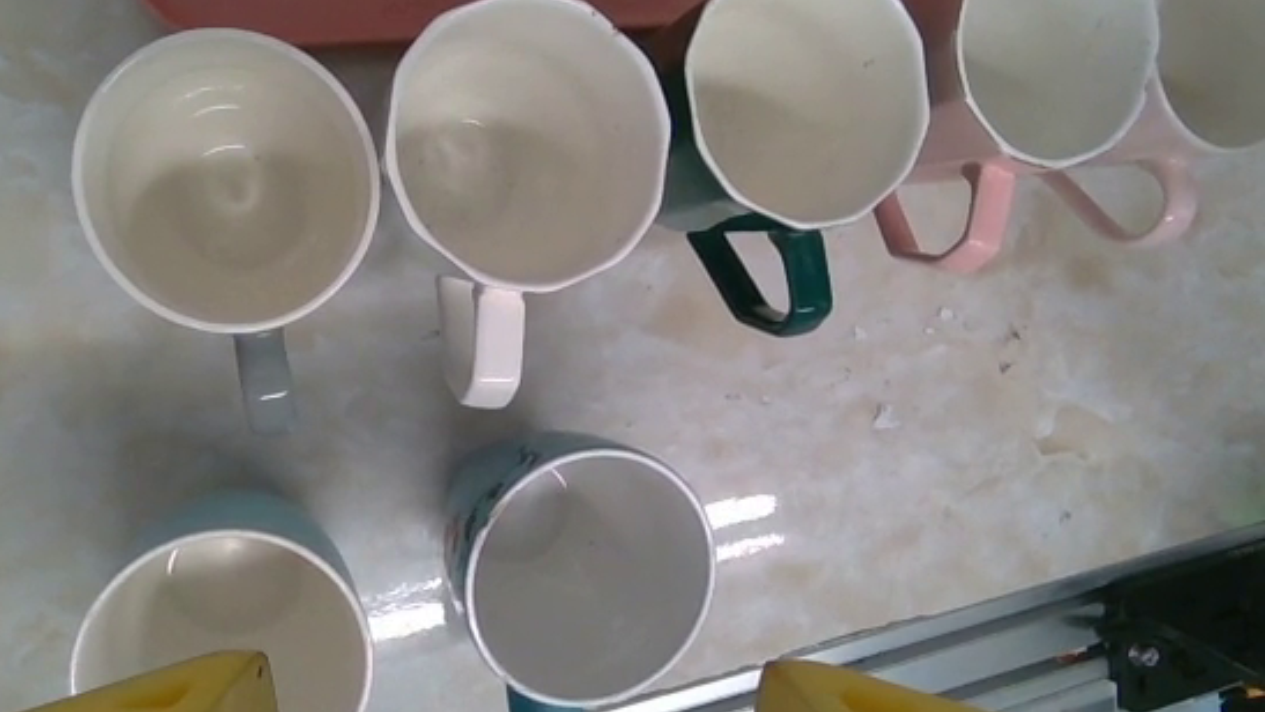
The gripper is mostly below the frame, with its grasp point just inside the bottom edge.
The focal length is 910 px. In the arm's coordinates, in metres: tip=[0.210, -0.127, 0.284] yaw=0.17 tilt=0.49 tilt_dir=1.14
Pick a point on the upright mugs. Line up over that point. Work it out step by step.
Upright mugs: pixel (225, 176)
Going straight down, the gripper lands at: (313, 418)
Error right in the picture ≈ -0.032 m
Error up in the picture ≈ 0.091 m
Picture right, in the arm's axes = (cos(yaw), sin(yaw)) = (cos(0.17), sin(0.17)) = (0.986, 0.169)
Picture up, in the arm's axes = (-sin(yaw), cos(yaw)) = (-0.169, 0.986)
Move = error right × picture right + error up × picture up = -0.032 × (0.986, 0.169) + 0.091 × (-0.169, 0.986) = (-0.047, 0.084) m
New position = tip + move = (0.210, -0.127) + (-0.047, 0.084) = (0.163, -0.043) m
Length of the move = √((-0.047)² + 0.084²) = 0.096 m
Lined up before the move (within 0.02 m)? 0.096 ≥ 0.02, so no
